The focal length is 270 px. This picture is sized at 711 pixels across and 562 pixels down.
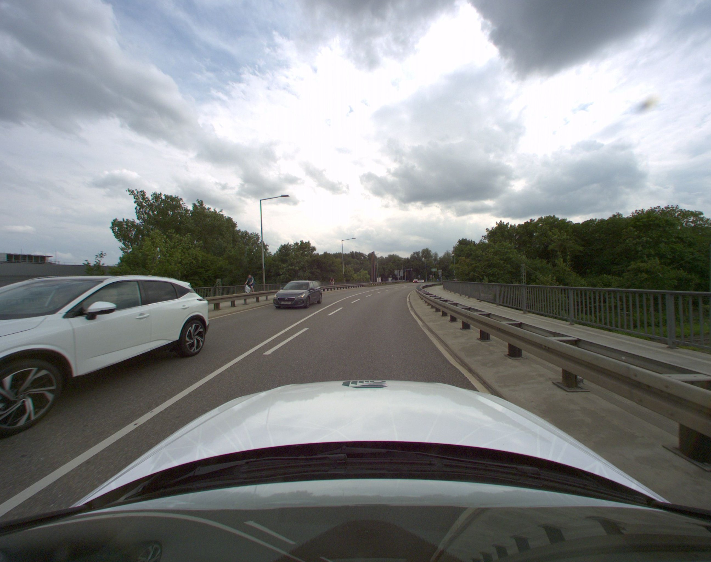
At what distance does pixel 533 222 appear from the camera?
240ft

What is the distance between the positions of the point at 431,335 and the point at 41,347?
682 cm

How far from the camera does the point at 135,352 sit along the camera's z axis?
157 inches

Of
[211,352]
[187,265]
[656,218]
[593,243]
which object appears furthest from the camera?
[593,243]

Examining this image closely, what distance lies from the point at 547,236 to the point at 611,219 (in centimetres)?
1281

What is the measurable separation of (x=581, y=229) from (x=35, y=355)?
289 feet

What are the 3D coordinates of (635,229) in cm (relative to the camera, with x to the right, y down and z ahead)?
(5700, -1025, 5517)

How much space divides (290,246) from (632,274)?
57927 mm

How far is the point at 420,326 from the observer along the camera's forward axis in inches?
328

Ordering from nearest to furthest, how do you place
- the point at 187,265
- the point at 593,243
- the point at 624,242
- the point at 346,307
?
the point at 346,307
the point at 187,265
the point at 624,242
the point at 593,243

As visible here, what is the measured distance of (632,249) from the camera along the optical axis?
55780 mm

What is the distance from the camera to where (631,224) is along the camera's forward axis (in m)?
56.4

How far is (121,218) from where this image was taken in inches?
2451

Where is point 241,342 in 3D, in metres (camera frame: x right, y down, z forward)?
(-2.82, 1.48, 6.29)

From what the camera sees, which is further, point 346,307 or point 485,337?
point 346,307

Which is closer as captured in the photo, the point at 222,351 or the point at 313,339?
the point at 222,351

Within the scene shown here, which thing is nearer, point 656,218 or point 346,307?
point 346,307

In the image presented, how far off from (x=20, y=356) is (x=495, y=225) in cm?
8406

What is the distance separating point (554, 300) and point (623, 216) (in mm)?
83425

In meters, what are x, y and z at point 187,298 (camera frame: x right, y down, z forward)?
(-3.45, 0.37, 5.31)

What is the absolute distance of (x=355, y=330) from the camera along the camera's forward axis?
25.7 feet

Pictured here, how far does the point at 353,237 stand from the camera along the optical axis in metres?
47.3

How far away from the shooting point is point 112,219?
2504 inches
